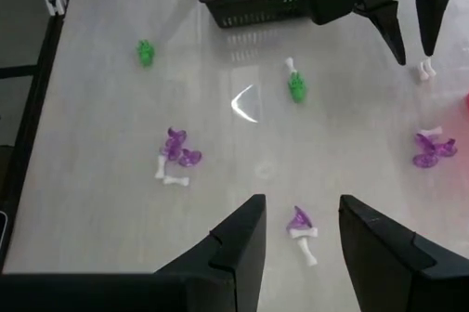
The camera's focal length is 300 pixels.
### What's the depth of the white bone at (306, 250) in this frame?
About 26.4 centimeters.

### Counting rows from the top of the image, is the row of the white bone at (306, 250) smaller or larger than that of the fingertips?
Larger.

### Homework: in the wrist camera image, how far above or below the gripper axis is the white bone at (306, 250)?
Down by 11.0 centimeters.

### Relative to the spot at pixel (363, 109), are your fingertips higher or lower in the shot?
Lower.

